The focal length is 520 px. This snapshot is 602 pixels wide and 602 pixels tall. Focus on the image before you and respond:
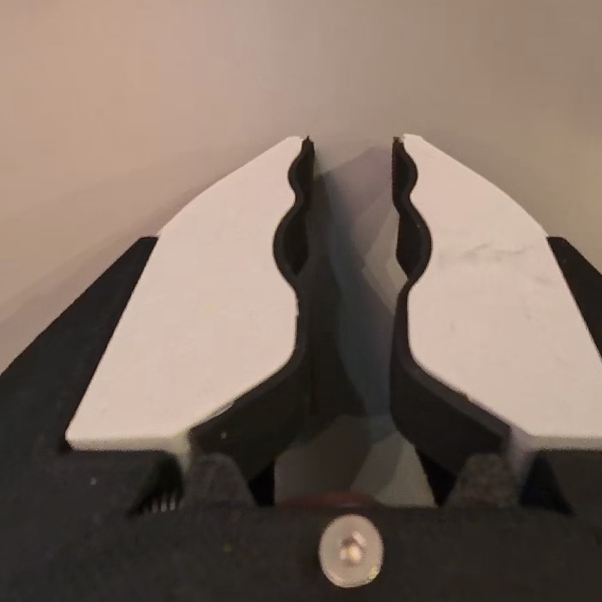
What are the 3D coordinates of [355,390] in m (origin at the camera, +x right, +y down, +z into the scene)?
(0.016, 0.021, 0.144)

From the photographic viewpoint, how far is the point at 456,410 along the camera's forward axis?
6.9cm

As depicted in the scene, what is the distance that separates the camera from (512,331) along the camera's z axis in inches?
2.97

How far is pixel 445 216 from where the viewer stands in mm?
94

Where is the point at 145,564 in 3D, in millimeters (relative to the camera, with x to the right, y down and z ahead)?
(-13, 23, 56)

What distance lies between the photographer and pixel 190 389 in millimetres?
73

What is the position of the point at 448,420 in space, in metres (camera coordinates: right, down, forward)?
(0.020, 0.015, 0.071)

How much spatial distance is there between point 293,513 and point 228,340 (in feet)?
0.09

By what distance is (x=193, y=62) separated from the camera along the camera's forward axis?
14.2 cm

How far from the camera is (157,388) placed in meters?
0.07

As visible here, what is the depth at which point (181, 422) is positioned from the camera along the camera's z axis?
0.231ft

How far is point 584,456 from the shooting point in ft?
0.21

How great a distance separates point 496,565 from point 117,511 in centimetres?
3.9

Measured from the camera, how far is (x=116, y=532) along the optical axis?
5.8cm
